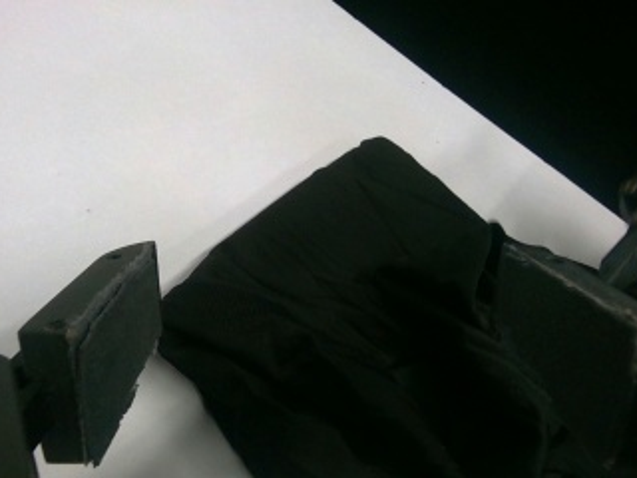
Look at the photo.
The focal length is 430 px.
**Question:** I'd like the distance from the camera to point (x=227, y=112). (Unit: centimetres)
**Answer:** 24.5 cm

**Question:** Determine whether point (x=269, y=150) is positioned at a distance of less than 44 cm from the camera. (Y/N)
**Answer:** Y

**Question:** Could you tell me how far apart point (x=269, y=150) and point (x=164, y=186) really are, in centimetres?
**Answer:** 7.2 cm

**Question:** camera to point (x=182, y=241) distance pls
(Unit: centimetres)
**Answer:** 17.3 cm

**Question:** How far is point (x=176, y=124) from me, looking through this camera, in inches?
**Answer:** 8.6 in

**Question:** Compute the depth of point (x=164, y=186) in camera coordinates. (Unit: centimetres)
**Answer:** 18.7 cm

